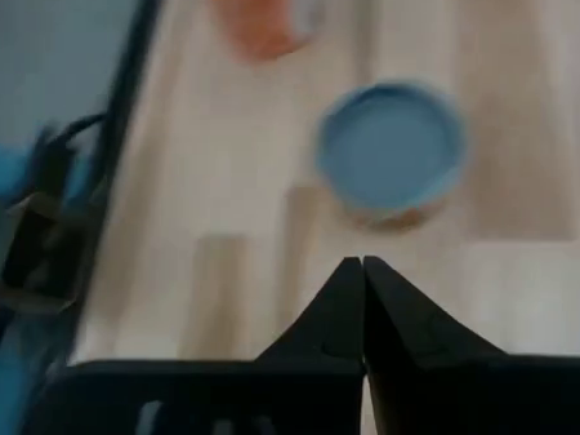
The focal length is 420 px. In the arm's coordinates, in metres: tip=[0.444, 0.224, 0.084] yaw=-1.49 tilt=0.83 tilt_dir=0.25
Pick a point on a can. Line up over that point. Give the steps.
Can: at (266, 1)
Going straight down, the gripper lands at: (379, 332)
Error right in the picture ≈ -0.047 m
Error up in the picture ≈ 0.164 m
Picture right, in the arm's axes = (cos(yaw), sin(yaw)) = (cos(-1.49), sin(-1.49)) = (0.081, -0.997)
Picture up, in the arm's axes = (-sin(yaw), cos(yaw)) = (0.997, 0.081)
Move = error right × picture right + error up × picture up = -0.047 × (0.081, -0.997) + 0.164 × (0.997, 0.081) = (0.160, 0.060) m
Target = tip + move = (0.444, 0.224) + (0.160, 0.060) = (0.604, 0.284) m
Distance to move = √(0.160² + 0.060²) = 0.171 m
Already lined up (within 0.02 m)? 0.171 ≥ 0.02, so no
